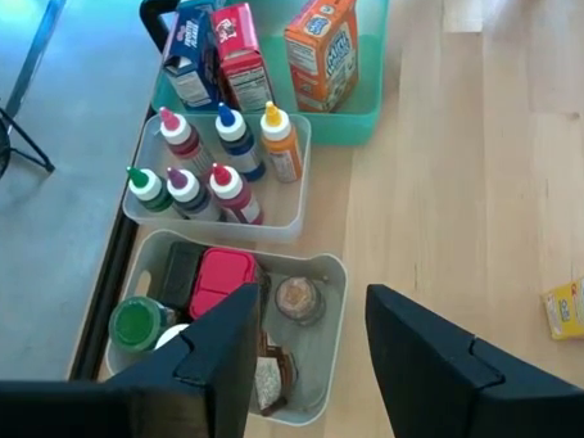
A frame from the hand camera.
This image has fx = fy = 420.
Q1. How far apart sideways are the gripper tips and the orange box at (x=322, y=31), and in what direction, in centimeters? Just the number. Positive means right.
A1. 3.5

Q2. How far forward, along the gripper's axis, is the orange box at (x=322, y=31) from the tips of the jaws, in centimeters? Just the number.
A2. 33.2

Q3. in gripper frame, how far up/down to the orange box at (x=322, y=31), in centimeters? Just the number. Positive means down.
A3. -9.7

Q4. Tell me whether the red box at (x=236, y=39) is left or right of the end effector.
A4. left

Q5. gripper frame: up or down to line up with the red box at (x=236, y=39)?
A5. up

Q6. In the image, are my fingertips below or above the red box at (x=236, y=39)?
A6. below

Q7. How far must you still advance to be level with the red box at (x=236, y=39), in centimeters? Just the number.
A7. 34.1

